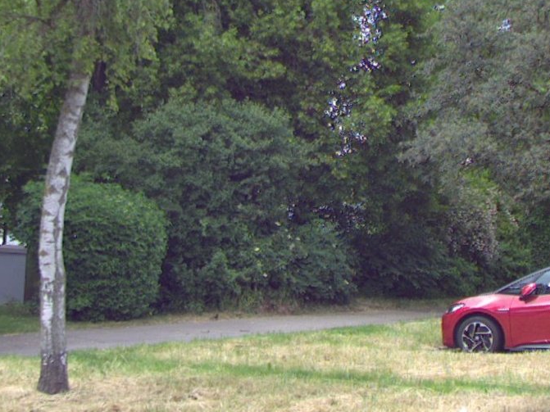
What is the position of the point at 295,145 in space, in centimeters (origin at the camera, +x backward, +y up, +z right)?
(-2088, 147, 49)

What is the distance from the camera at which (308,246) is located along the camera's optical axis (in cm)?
2123

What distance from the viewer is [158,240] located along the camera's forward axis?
17781 millimetres

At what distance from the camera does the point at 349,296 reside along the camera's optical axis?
2269 cm

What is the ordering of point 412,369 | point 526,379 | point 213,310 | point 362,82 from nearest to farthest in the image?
point 526,379
point 412,369
point 213,310
point 362,82

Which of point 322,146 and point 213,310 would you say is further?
point 322,146

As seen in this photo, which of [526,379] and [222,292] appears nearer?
[526,379]

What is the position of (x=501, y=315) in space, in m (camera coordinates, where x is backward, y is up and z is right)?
(-13.18, -1.69, 3.57)

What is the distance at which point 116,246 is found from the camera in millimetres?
16707

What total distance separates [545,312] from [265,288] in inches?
340

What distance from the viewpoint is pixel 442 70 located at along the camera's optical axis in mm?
20388

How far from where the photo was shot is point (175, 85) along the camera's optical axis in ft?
66.7

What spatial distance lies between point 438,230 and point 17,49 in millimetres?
21505

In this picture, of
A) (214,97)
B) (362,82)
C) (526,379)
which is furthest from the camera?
(362,82)

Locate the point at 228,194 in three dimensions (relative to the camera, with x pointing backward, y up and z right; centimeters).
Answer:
(-1980, 26, -116)

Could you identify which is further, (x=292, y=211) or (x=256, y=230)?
(x=292, y=211)

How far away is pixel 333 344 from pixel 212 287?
300 inches

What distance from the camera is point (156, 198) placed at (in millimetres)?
18770

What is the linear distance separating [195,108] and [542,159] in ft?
28.4

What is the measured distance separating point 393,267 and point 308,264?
162 inches

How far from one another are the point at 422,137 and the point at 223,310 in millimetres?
6108

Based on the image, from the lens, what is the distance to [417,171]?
22.5 m

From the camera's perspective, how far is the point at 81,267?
655 inches
